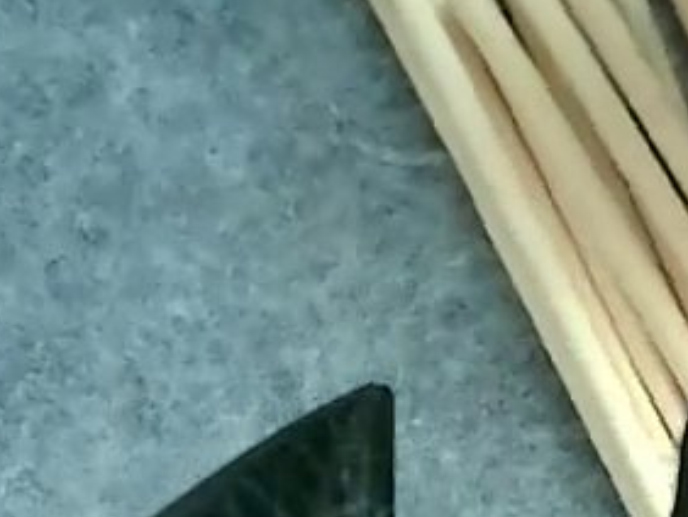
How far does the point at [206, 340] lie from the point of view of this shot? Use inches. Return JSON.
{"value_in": 7.1}
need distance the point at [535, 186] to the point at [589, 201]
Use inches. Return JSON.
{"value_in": 0.4}
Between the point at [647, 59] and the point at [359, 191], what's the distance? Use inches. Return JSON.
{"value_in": 2.0}
